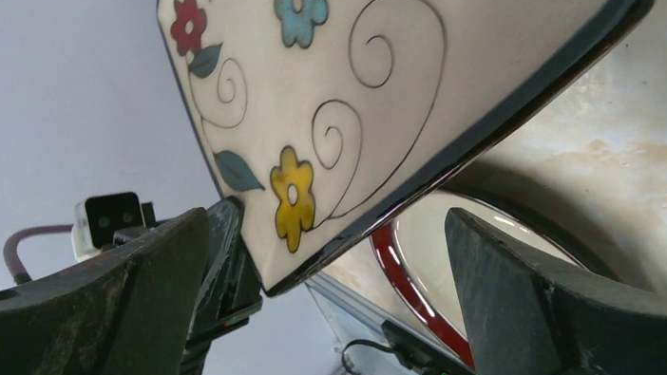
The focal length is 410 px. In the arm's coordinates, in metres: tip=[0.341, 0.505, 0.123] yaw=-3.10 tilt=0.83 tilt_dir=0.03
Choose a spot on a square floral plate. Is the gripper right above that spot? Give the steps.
Square floral plate: at (331, 137)
Spot straight below the gripper: (340, 203)
Offset right in the picture ≈ -0.015 m
Offset up in the picture ≈ 0.017 m
Picture right, in the arm's axes = (cos(yaw), sin(yaw)) = (cos(-3.10), sin(-3.10)) = (-0.999, -0.042)
Picture up, in the arm's axes = (-sin(yaw), cos(yaw)) = (0.042, -0.999)
Move = offset right * picture right + offset up * picture up = -0.015 * (-0.999, -0.042) + 0.017 * (0.042, -0.999) = (0.016, -0.016) m
Goal = tip + move = (0.341, 0.505) + (0.016, -0.016) = (0.357, 0.489) m
Length of the move = sqrt(0.016^2 + (-0.016)^2) = 0.023 m
Lined up (within 0.02 m)? 0.023 >= 0.02, so no
